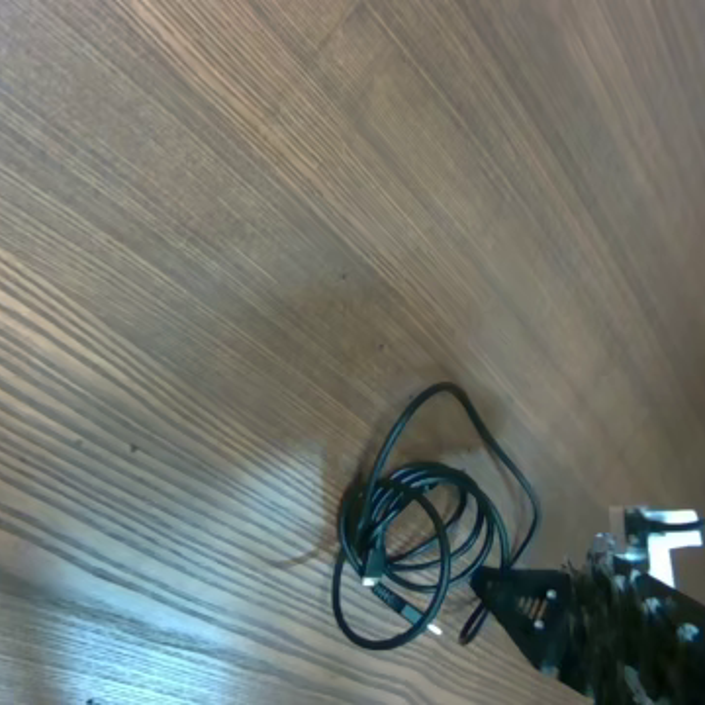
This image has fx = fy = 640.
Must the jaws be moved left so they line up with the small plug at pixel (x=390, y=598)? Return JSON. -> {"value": false}
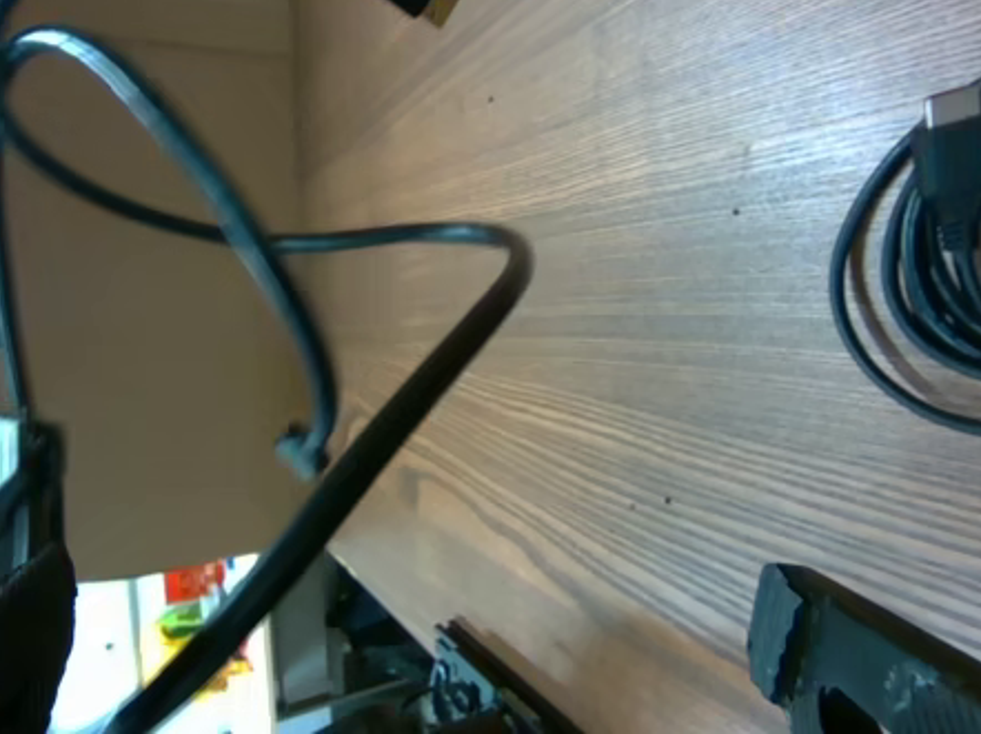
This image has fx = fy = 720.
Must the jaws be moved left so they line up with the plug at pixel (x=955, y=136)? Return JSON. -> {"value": false}
